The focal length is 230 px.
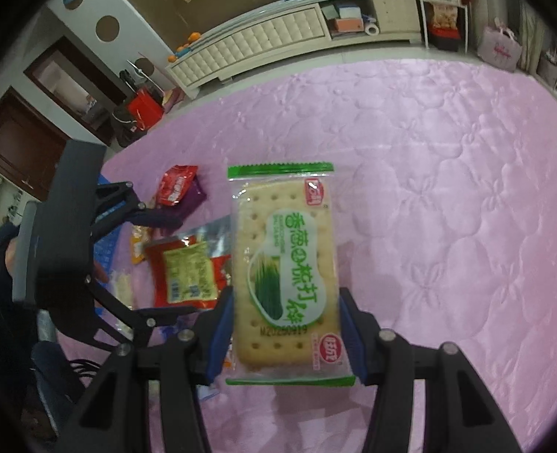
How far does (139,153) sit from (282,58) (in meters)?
1.239

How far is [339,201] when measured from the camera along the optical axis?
7.16 inches

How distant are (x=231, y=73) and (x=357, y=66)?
1.421 meters

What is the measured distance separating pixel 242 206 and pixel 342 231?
87 mm

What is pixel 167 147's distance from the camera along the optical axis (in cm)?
36.1

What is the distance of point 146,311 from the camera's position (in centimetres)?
14.2

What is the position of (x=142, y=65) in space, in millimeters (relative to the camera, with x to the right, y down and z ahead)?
(-1250, -1479, 1389)

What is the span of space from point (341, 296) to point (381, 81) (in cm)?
27.1

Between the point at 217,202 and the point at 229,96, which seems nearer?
the point at 217,202

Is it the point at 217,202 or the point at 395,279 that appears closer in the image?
the point at 395,279

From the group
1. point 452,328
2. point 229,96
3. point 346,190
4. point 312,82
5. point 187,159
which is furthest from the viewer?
point 229,96

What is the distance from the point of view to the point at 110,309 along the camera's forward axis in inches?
4.61

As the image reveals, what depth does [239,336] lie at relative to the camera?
96 mm

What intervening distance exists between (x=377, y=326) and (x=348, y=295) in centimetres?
2.4

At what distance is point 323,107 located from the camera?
238mm

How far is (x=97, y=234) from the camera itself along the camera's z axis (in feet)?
0.432

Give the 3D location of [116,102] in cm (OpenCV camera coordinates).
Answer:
(-264.4, -203.5, 255.3)

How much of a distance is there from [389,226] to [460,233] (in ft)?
0.194

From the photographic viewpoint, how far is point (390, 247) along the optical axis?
0.150 meters

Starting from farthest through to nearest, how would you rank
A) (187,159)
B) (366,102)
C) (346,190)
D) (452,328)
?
(187,159), (366,102), (346,190), (452,328)

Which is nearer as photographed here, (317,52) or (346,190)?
(346,190)

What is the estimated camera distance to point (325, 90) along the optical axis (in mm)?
252

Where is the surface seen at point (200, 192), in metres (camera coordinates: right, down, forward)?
(-0.091, -0.040, 0.250)
